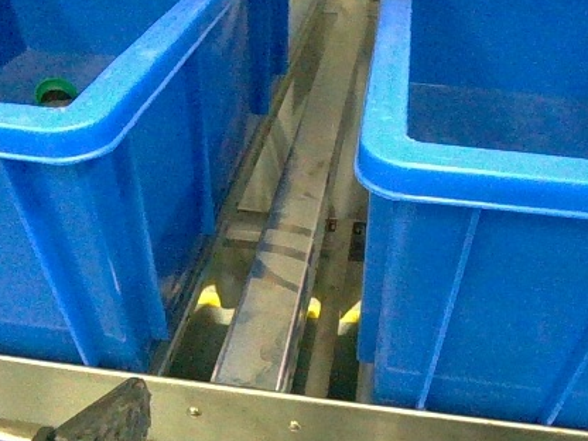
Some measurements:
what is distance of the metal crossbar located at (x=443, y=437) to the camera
27.2 centimetres.
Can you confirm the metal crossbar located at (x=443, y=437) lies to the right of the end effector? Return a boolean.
True
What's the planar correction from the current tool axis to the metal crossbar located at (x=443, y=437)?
Right: 4.6 centimetres and down: 13.1 centimetres.
